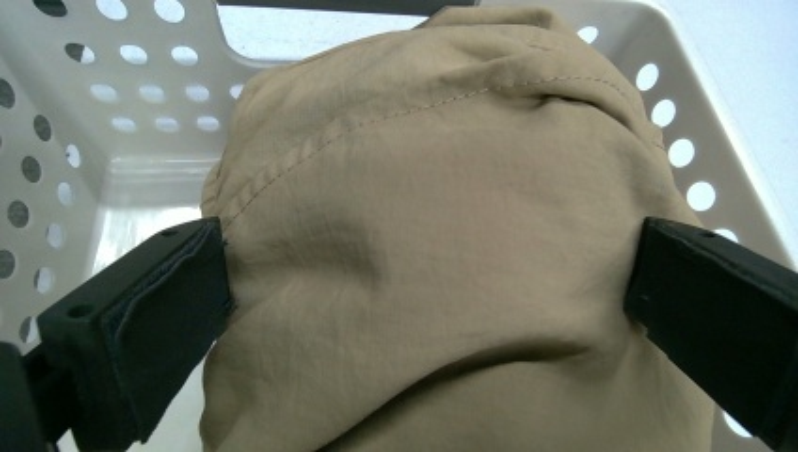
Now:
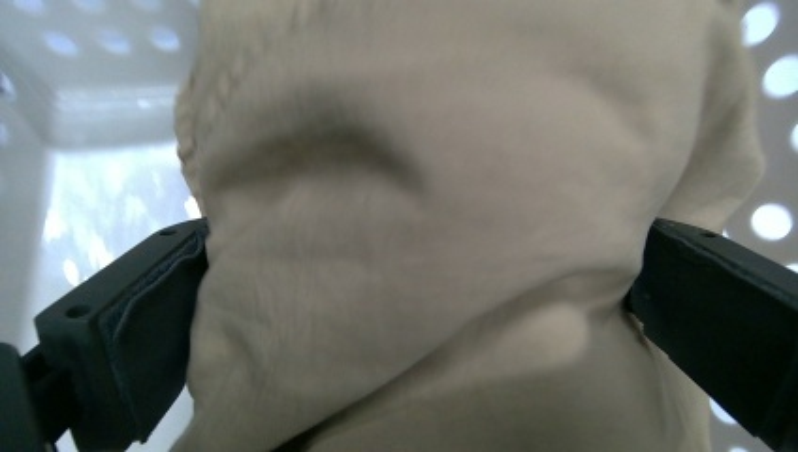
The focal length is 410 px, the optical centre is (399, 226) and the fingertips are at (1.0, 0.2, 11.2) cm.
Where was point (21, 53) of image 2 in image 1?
[87, 127]
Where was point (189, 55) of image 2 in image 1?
[224, 136]
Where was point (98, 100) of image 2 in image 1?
[146, 167]
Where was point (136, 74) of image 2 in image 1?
[180, 148]
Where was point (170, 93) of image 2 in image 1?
[204, 167]
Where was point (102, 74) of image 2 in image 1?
[152, 147]
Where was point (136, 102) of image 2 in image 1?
[177, 170]
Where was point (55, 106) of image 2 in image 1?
[109, 171]
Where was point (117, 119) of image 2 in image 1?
[160, 182]
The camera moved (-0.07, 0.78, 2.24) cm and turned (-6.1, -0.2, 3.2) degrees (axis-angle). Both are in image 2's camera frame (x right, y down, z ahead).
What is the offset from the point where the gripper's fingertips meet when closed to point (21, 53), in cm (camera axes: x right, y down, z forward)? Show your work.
In image 1: (87, 127)
Lens distortion: small
With the camera's turn undone = (87, 127) rotated by (6.1, 0.2, -3.2) degrees = (74, 98)
Parallax in x = 74 − 21 = 53 px
Pixels from centre = 74 − 399 = -325 px
Depth = (focal length × move right − pixels from centre × move ahead) / parallax = (410 × (-0.07) − (-325) × 2.24) / 53 = (-28.7 − (-728)) / 53 = 699.3 / 53 = 13.2 cm
Right of the camera = (x − centre x) × depth / focal length = (21 − 399) × 13.2 / 410 = -12.2 cm
Down from the camera = (y − centre y) × depth / focal length = (53 − 226) × 13.2 / 410 = -5.6 cm
From the fingertips = (right, down, depth) − fingertips = (-12.2, -5.6, 13.2) − (1.0, 0.2, 11.2) = (-13.2, -5.8, 2.0) cm
Would the fingertips close on that exact spot? no
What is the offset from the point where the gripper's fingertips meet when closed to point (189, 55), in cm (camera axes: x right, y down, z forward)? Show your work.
In image 1: (224, 136)
Lens distortion: small
With the camera's turn undone = (224, 136) rotated by (6.1, 0.2, -3.2) degrees = (215, 99)
Parallax in y = 99 − 55 = 44 px
Pixels from centre = 99 − 226 = -127 px
Depth = (focal length × move down − pixels from centre × move ahead) / parallax = (410 × 0.78 − (-127) × 2.24) / 44 = (319.8 − (-284.48)) / 44 = 604.28 / 44 = 13.7 cm
Right of the camera = (x − centre x) × depth / focal length = (189 − 399) × 13.7 / 410 = -7.0 cm
Down from the camera = (y − centre y) × depth / focal length = (55 − 226) × 13.7 / 410 = -5.7 cm
From the fingertips = (right, down, depth) − fingertips = (-7.0, -5.7, 13.7) − (1.0, 0.2, 11.2) = (-8.0, -5.9, 2.5) cm
Would the fingertips close on that exact spot? no
